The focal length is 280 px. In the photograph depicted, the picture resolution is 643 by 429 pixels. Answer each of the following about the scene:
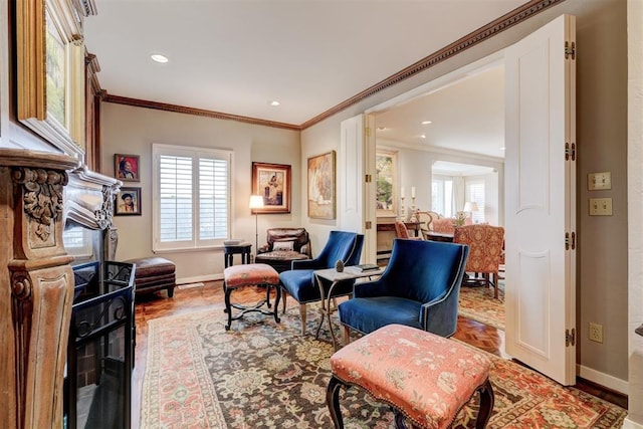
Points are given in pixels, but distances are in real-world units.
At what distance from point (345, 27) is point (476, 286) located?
403 cm

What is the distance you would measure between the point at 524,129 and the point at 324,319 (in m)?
2.46

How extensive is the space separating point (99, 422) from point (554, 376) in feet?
9.02

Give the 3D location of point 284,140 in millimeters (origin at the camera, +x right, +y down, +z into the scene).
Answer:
(-703, -1425, 5445)

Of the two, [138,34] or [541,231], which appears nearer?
[541,231]

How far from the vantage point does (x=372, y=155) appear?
380 centimetres

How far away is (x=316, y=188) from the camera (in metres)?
5.01

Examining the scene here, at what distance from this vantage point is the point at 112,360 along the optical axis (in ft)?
5.04

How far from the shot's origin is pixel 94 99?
3.76 m

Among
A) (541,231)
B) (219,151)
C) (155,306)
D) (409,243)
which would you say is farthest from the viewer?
(219,151)

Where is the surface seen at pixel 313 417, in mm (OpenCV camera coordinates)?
(-43, 1155, 1617)

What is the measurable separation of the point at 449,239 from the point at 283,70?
3.55m

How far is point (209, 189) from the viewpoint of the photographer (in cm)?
475

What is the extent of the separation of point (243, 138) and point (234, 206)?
1220mm

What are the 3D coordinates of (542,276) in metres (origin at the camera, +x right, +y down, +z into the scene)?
(1.59, 0.45, 2.04)

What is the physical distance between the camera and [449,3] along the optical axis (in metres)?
2.19

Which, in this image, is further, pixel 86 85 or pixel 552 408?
pixel 86 85

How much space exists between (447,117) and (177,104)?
445 cm

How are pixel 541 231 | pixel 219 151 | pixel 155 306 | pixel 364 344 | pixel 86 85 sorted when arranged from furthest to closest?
1. pixel 219 151
2. pixel 155 306
3. pixel 86 85
4. pixel 541 231
5. pixel 364 344

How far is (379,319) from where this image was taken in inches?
77.7

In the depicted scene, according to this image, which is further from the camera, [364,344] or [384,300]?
[384,300]

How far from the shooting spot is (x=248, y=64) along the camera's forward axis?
10.3 ft

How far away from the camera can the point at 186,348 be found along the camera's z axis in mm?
2473
